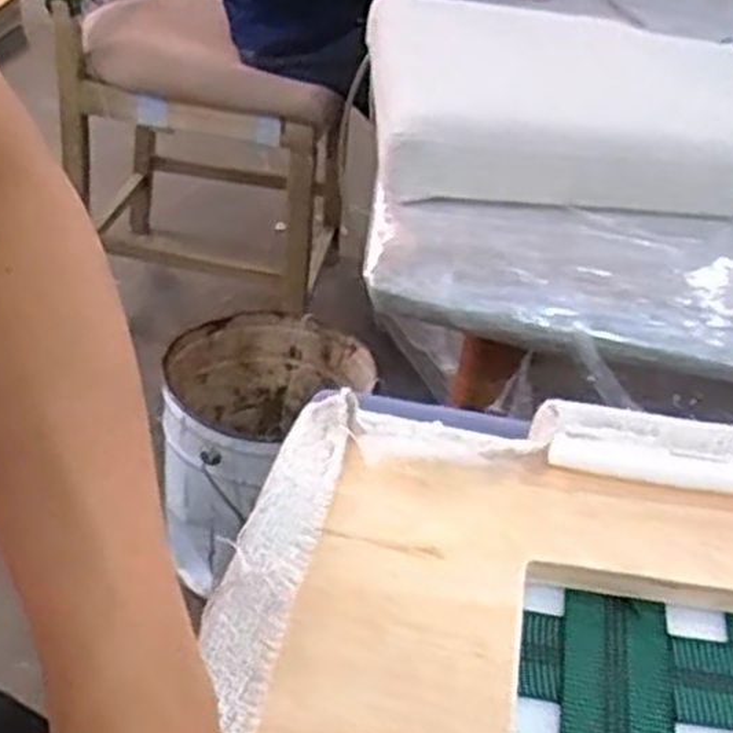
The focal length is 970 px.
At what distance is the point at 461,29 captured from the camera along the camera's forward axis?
1.228m

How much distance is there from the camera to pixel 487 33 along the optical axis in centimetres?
123.9

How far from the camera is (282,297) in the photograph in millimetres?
1959

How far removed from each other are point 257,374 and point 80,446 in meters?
1.231

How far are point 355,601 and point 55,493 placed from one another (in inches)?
5.40

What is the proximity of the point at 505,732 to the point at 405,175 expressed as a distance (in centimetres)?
64.8

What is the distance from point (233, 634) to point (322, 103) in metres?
1.437

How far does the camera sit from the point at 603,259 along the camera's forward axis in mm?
859

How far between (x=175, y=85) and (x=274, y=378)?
0.633 meters

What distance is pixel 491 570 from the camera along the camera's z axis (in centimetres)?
43.1

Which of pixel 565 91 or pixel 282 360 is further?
pixel 282 360

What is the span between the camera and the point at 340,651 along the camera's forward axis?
38.2 cm

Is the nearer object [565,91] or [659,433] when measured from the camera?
[659,433]

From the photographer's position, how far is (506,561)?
43.6 centimetres

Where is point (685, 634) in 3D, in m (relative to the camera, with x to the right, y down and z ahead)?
(0.142, 0.119, 0.432)

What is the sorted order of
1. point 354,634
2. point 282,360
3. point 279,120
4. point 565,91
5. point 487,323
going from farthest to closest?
point 279,120
point 282,360
point 565,91
point 487,323
point 354,634

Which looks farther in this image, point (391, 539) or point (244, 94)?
point (244, 94)

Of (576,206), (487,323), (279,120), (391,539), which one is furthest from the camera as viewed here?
(279,120)

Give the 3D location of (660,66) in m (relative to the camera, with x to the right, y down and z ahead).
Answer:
(0.353, -0.360, 1.143)

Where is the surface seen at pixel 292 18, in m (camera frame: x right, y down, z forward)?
(-0.129, -0.608, 1.688)

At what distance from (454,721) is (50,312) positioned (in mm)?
210

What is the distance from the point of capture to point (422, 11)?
48.01 inches

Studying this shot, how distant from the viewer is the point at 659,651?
418mm
